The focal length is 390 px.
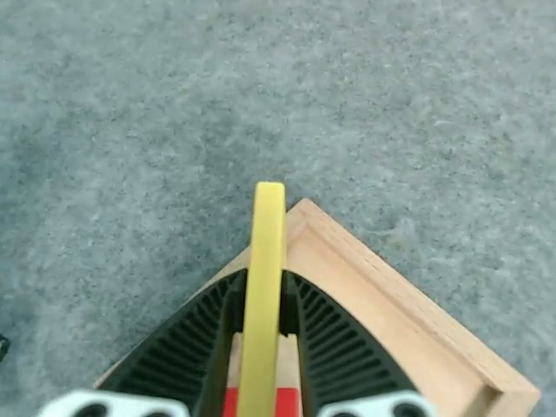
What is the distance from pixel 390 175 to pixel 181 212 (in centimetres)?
10.7

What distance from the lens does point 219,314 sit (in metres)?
0.103

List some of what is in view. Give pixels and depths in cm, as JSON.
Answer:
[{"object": "wooden tray", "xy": [391, 287], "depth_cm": 16.4}]

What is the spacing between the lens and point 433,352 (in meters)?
0.156

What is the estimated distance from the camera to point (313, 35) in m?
0.250

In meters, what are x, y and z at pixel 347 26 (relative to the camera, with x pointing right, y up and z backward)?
(0.038, 0.117, -0.252)

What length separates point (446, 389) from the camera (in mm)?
150

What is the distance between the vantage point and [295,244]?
18.1cm

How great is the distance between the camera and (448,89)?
222 mm

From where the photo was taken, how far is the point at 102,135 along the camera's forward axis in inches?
8.72

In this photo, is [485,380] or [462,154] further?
[462,154]

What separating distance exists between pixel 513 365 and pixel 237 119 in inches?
6.89

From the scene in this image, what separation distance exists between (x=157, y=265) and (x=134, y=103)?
10.5cm

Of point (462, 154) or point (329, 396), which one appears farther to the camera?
point (462, 154)

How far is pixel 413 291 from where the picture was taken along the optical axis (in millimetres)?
161

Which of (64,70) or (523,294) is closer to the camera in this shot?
(523,294)

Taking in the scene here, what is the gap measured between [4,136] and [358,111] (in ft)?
0.667

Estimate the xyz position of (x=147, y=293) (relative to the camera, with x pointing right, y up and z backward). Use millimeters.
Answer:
(-64, -38, -177)
